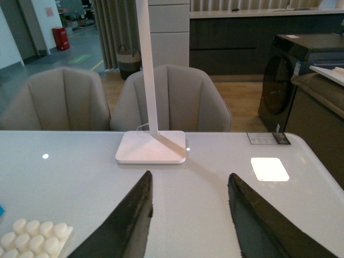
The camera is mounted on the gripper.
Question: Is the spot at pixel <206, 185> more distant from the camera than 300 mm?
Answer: yep

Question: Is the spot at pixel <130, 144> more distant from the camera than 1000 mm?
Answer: nope

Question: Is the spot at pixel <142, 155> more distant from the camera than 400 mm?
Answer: yep

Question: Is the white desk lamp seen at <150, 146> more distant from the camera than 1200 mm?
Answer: nope

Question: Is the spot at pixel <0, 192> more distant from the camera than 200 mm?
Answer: yep

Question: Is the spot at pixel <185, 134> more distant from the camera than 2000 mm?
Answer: nope

